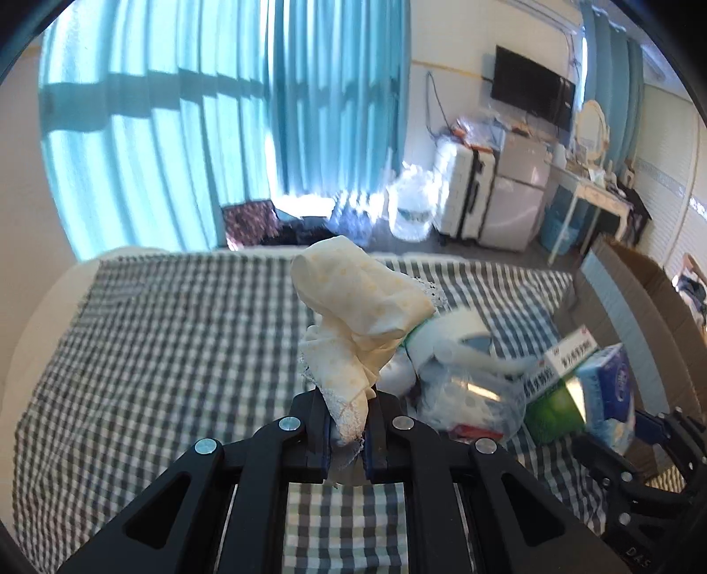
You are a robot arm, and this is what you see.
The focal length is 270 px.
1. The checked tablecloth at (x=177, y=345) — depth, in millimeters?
293 mm
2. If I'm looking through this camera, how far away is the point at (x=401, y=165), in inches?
66 in
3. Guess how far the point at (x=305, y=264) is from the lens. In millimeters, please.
83 mm
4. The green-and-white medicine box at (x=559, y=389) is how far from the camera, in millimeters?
186 mm
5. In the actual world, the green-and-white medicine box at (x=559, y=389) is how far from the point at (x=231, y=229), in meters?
1.55 m
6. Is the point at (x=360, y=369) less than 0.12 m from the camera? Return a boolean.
true
